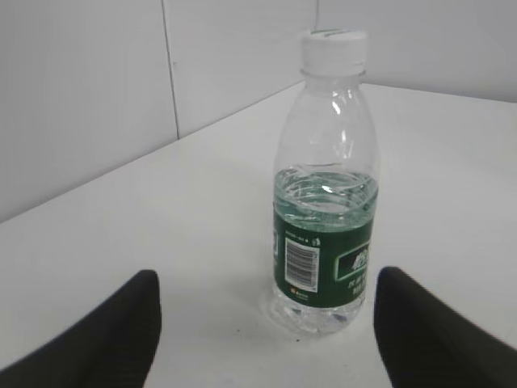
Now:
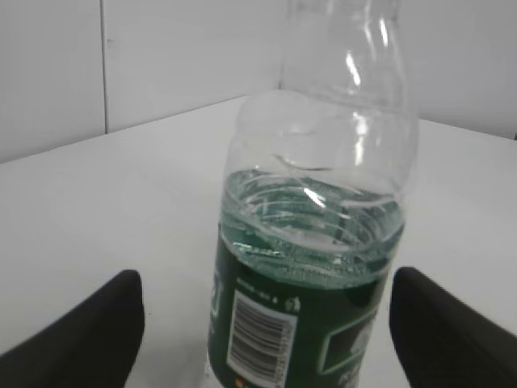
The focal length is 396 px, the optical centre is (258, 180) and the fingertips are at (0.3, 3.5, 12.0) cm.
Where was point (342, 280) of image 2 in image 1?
[344, 227]
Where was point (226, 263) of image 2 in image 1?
[279, 224]
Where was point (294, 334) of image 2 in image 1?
[318, 258]
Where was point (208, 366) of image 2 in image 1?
[275, 287]
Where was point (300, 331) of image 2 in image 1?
[322, 256]
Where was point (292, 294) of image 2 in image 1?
[314, 236]
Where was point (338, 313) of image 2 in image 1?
[342, 245]
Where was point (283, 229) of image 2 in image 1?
[309, 203]
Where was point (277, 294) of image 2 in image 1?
[307, 237]
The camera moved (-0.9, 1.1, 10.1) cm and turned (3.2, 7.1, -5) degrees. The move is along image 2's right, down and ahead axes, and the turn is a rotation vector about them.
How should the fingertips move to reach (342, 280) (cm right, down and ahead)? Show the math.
Same point in image 1: (344, 227)
Lens distortion: small
Without the rotation = (344, 227) rotated by (-3.2, -7.1, 5) degrees = (289, 254)
Parallax in x = 289 - 342 = -53 px
Pixels from centre = 289 - 258 = 31 px
Depth = (focal length * move right - pixels from centre * move ahead) / parallax = (396 * (-0.9) - 31 * 10.1) / (-53) = (-356.4 - 313.1) / (-53) = -669.5 / (-53) = 12.6 cm
Right of the camera = (x - centre x) * depth / focal length = (342 - 258) * 12.6 / 396 = 2.7 cm
Down from the camera = (y - centre y) * depth / focal length = (280 - 180) * 12.6 / 396 = 3.2 cm
From the fingertips = (right, down, depth) - fingertips = (2.7, 3.2, 12.6) - (0.3, 3.5, 12.0) = (2.4, -0.3, 0.6) cm
Would closing now pinch that exact spot? maybe
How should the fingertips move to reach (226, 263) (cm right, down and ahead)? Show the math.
Same point in image 1: (279, 224)
Lens distortion: small
Without the rotation = (279, 224) rotated by (-3.2, -7.1, 5) degrees = (225, 246)
Parallax in y = 246 - 263 = -17 px
Pixels from centre = 246 - 180 = 66 px
Depth = (focal length * move down - pixels from centre * move ahead) / parallax = (396 * 1.1 - 66 * 10.1) / (-17) = (435.6 - 666.6) / (-17) = -231 / (-17) = 13.6 cm
Right of the camera = (x - centre x) * depth / focal length = (226 - 258) * 13.6 / 396 = -1.1 cm
Down from the camera = (y - centre y) * depth / focal length = (263 - 180) * 13.6 / 396 = 2.9 cm
From the fingertips = (right, down, depth) - fingertips = (-1.1, 2.9, 13.6) - (0.3, 3.5, 12.0) = (-1.4, -0.6, 1.6) cm
Would closing now pinch that exact spot? no
